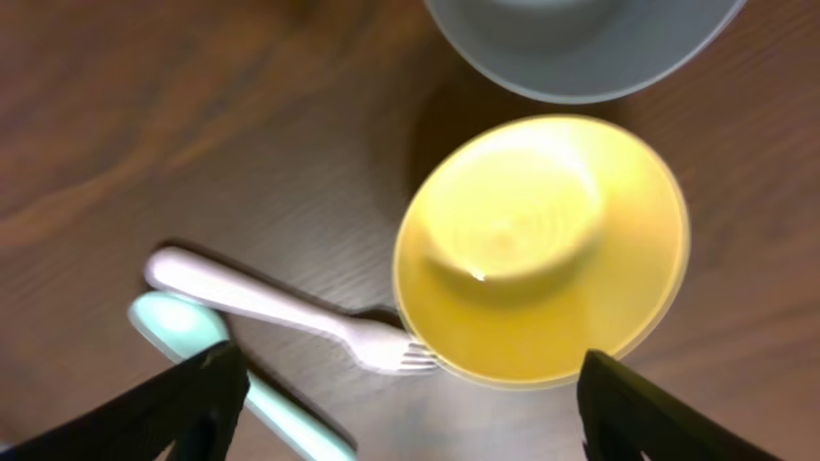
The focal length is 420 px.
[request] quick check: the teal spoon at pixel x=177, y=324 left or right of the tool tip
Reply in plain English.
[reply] From the hand's current position, the teal spoon at pixel x=177, y=324 is to the left.
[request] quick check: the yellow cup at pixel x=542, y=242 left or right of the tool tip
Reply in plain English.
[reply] From the hand's current position, the yellow cup at pixel x=542, y=242 is to the right.
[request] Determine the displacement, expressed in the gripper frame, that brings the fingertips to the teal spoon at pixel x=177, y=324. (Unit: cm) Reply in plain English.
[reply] In the gripper's frame, the offset from the fingertips to the teal spoon at pixel x=177, y=324 is 11.8cm left, 6.2cm down and 10.0cm forward.
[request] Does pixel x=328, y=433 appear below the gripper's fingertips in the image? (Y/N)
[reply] Y.
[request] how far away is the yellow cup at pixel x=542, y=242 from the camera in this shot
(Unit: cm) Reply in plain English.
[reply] The yellow cup at pixel x=542, y=242 appears at a camera distance of 20.8cm.
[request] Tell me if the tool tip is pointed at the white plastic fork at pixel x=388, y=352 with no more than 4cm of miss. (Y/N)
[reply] N
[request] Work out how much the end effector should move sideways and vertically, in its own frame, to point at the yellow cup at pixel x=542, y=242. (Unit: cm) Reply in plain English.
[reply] Aligning the claw with the yellow cup at pixel x=542, y=242 in the gripper frame takes 6.7cm right and 2.1cm down.
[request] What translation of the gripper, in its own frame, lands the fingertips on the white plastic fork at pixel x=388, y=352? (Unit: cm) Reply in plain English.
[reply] The fingertips will meet the white plastic fork at pixel x=388, y=352 after a gripper-frame move of 1.0cm left, 8.2cm down and 10.4cm forward.
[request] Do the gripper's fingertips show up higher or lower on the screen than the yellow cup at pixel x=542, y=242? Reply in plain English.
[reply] In the image, the gripper's fingertips appear lower than the yellow cup at pixel x=542, y=242.
